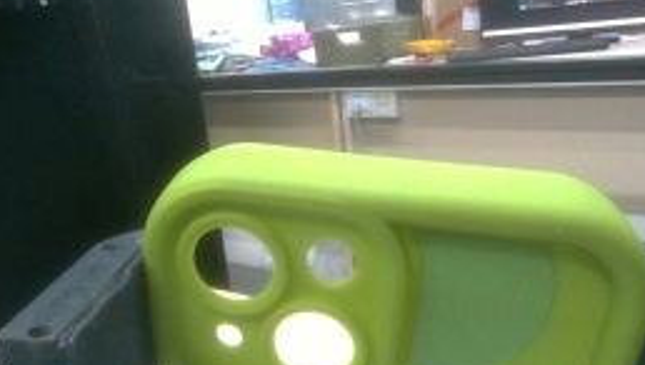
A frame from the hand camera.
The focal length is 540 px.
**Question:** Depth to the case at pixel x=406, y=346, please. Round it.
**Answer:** 7 cm

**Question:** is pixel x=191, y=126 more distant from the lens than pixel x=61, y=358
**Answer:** yes

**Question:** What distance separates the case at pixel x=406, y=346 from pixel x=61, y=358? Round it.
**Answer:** 4 cm

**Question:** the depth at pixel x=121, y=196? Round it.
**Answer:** 155 cm

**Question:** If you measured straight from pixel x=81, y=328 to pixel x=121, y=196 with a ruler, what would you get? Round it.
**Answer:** 158 cm

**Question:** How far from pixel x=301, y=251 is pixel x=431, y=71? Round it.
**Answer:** 115 cm

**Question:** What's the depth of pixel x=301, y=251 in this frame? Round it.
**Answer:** 7 cm

